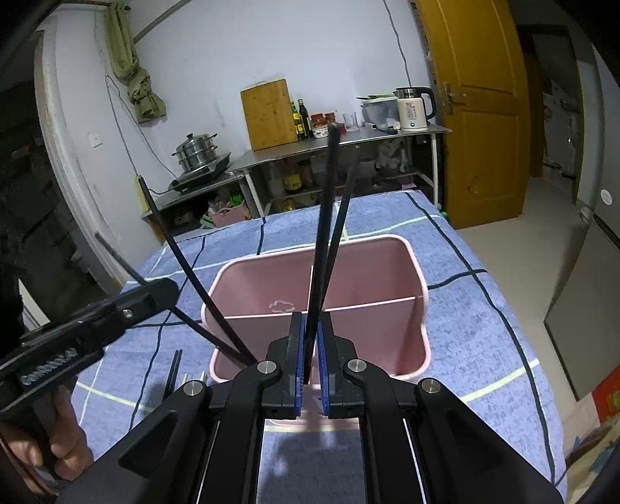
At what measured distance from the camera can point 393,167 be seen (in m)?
1.37

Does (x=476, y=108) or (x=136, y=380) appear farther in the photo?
(x=476, y=108)

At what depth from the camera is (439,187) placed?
1263mm

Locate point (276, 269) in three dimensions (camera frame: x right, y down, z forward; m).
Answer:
(-0.026, 0.007, 0.194)

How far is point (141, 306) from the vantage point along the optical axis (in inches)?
4.18

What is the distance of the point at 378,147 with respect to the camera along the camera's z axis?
1.31m

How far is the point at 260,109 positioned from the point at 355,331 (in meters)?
1.53

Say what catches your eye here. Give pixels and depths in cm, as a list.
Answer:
- pink holder [421, 295]: 12.9 cm

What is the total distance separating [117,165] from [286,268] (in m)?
1.47

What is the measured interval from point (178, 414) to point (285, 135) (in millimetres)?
1529

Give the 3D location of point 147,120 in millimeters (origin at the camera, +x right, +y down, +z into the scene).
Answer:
(-1152, -1009, 1195)

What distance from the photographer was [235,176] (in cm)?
111.3

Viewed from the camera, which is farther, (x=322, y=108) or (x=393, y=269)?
(x=322, y=108)

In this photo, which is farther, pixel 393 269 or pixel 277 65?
pixel 277 65

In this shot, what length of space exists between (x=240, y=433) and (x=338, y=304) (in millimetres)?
162

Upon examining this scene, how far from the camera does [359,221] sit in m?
0.45

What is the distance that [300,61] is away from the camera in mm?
1100

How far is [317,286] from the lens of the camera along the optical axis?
97mm
